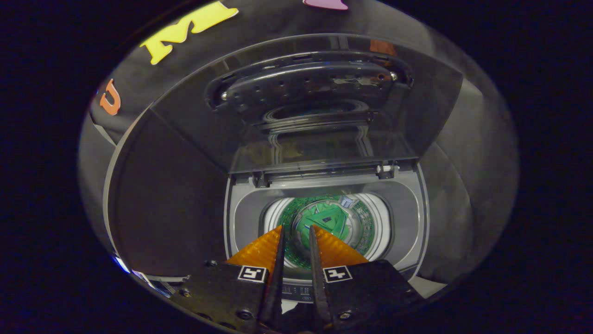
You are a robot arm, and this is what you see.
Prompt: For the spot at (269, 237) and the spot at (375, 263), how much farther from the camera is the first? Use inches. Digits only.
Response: 2.2

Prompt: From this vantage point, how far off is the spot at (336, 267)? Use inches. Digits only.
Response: 2.8

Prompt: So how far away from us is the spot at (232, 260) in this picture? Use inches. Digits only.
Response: 3.2

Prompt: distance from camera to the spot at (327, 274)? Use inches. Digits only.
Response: 2.6

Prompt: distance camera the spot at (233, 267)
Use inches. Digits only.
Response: 2.6

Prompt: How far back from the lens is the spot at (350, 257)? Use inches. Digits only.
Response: 3.4

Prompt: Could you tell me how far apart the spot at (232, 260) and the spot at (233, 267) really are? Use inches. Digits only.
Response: 0.7

